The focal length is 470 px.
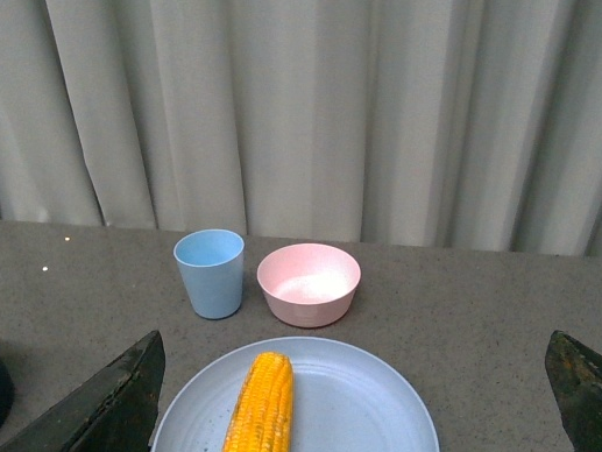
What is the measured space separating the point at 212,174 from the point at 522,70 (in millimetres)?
417

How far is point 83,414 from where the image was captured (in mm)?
72

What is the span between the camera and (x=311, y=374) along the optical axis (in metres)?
0.45

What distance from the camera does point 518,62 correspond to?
0.55 m

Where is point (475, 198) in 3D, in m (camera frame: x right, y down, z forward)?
(0.249, -0.039, 0.659)

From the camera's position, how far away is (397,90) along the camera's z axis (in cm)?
58.8

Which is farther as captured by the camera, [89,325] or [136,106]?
[136,106]

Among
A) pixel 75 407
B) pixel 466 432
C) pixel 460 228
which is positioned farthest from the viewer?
pixel 460 228

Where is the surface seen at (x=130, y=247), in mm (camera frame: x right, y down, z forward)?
(-246, 31, 674)

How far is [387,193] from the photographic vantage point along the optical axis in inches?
26.14

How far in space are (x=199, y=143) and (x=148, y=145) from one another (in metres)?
0.09

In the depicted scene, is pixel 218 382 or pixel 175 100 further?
pixel 175 100

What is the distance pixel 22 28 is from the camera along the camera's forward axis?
581 mm

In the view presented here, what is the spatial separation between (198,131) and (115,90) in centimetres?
11.8

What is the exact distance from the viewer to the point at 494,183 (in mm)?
629

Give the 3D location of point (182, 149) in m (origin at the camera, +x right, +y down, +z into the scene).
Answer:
(-0.161, -0.103, 0.635)

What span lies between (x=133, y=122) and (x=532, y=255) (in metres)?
0.59

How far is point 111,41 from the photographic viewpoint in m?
0.58

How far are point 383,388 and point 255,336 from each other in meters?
0.16

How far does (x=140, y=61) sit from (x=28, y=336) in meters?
0.36

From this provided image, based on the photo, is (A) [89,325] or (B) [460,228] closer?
(A) [89,325]

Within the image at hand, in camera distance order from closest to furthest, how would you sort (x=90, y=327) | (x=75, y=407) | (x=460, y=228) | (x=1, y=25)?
(x=75, y=407) → (x=90, y=327) → (x=1, y=25) → (x=460, y=228)

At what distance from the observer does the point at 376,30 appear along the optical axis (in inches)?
22.32
